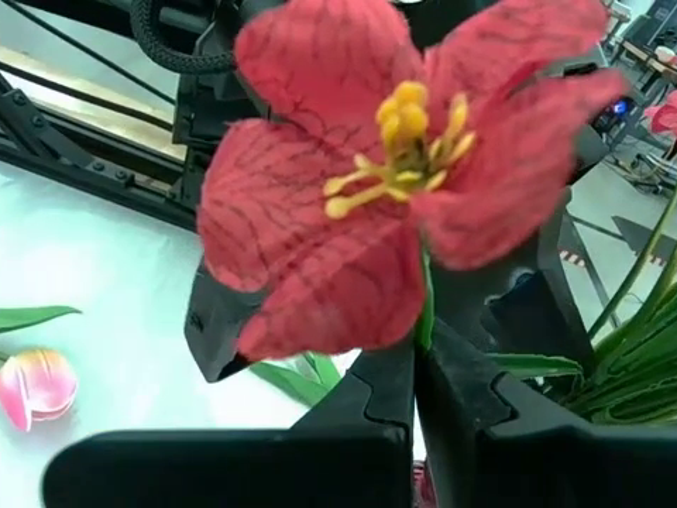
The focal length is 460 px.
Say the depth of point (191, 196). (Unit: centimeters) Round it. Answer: 41 cm.
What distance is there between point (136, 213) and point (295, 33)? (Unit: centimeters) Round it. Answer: 39 cm.
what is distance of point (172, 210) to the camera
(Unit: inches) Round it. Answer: 16 in.
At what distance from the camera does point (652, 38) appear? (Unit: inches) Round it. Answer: 160 in.
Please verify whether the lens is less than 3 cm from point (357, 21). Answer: No.
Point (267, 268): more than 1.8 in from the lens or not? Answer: Yes.
